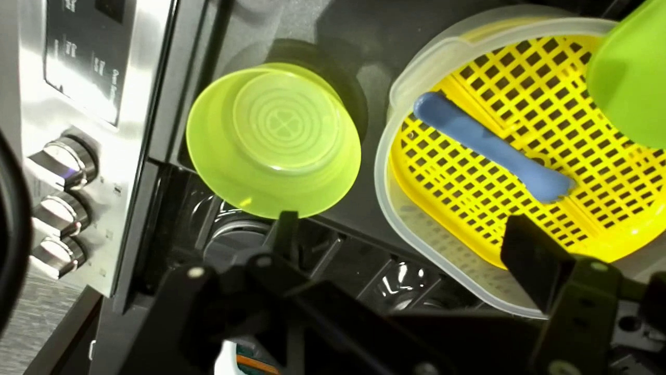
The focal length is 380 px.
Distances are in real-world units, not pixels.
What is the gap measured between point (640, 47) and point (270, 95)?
0.216 metres

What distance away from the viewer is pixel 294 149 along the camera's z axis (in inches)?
12.27

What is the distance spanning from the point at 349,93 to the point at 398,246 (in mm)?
168

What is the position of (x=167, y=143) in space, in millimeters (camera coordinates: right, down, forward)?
(-139, -37, 320)

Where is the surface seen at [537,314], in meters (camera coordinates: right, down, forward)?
(0.165, 0.103, 0.309)

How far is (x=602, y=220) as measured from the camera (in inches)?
12.08

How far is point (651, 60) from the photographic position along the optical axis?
16.3cm

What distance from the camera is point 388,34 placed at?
0.253 meters

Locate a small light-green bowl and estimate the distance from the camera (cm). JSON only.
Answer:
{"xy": [281, 136], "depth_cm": 30.6}

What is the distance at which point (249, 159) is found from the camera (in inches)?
12.56

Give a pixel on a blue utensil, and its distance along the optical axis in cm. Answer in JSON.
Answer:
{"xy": [491, 148], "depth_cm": 23.7}

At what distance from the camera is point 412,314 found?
0.097 metres

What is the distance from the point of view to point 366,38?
25.7 centimetres

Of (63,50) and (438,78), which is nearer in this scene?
(438,78)

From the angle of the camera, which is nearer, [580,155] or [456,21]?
[456,21]

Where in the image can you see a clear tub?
[385,172]

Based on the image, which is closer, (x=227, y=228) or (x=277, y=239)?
(x=277, y=239)

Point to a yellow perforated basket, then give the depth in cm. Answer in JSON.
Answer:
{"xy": [541, 68], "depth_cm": 24.0}

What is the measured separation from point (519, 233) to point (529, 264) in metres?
0.013

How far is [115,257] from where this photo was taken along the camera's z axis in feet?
1.444

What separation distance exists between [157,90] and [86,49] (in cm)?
7.0
